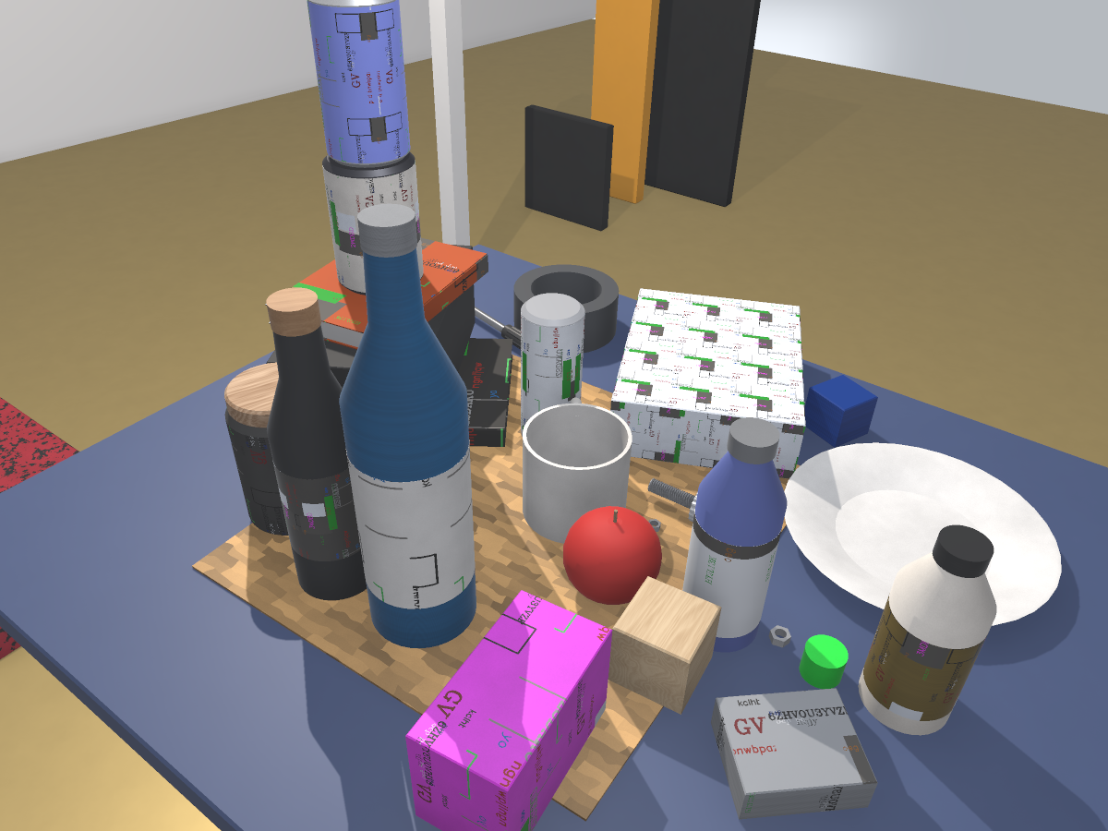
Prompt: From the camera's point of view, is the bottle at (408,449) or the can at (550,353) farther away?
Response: the can

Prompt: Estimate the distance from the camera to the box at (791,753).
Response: around 52.4 cm

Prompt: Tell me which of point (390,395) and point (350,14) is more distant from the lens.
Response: point (350,14)

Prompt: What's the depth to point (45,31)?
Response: around 335.6 cm

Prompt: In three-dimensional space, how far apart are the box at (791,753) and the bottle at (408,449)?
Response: around 28.8 cm

